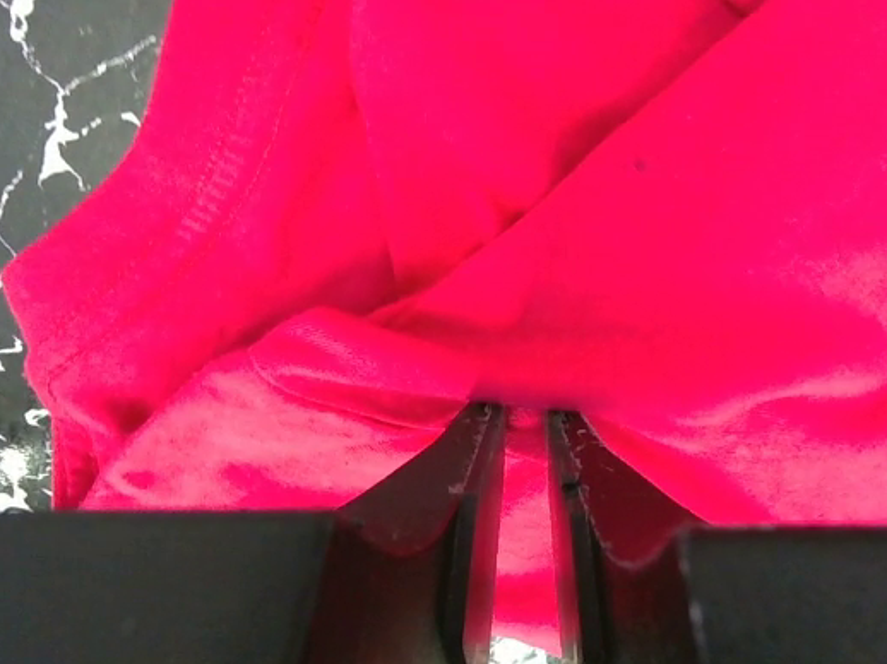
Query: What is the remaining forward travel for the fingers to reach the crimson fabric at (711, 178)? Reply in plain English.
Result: For the fingertips to be even with the crimson fabric at (711, 178), the arm must advance 2.4 cm.
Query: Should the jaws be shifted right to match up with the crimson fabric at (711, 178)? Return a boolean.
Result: true
